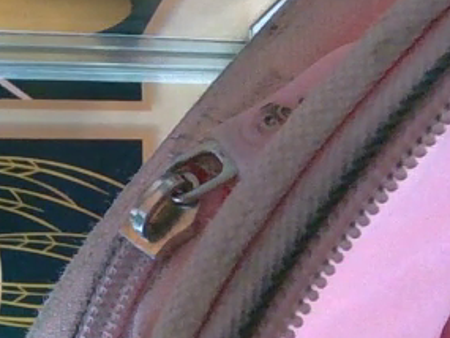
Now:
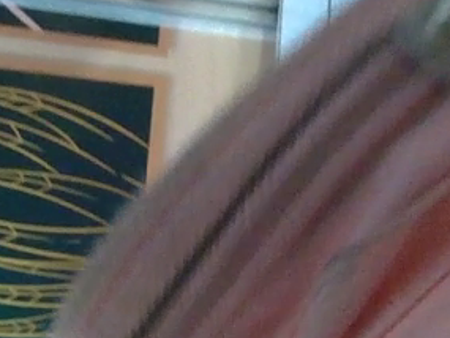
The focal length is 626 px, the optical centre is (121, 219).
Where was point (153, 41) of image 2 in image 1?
[137, 97]
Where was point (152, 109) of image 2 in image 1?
[142, 161]
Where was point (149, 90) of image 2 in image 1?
[137, 144]
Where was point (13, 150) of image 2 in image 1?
[16, 214]
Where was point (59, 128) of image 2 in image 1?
[57, 189]
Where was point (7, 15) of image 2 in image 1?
out of view
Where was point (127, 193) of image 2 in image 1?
hidden
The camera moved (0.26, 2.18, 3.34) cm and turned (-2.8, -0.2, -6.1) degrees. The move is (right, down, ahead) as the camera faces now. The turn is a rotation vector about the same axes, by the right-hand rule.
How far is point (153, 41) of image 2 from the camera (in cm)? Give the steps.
Same point in image 1: (137, 97)
Lens distortion: small
With the camera's turn undone = (137, 97) rotated by (2.8, 0.2, 6.1) degrees = (154, 68)
Disparity in y = 68 - 41 = 27 px
Pixels from centre = 68 - 219 = -151 px
Depth = (focal length * move down - pixels from centre * move ahead) / disparity = (626 * 2.18 - (-151) * 3.34) / 27 = (1364.68 - (-504.34)) / 27 = 1869.02 / 27 = 69.2 cm
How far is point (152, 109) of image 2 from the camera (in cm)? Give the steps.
Same point in image 1: (142, 161)
Lens distortion: small
With the camera's turn undone = (142, 161) rotated by (2.8, 0.2, 6.1) degrees = (152, 133)
Disparity in y = 133 - 109 = 24 px
Pixels from centre = 133 - 219 = -86 px
Depth = (focal length * move down - pixels from centre * move ahead) / disparity = (626 * 2.18 - (-86) * 3.34) / 24 = (1364.68 - (-287.24)) / 24 = 1651.92 / 24 = 68.8 cm
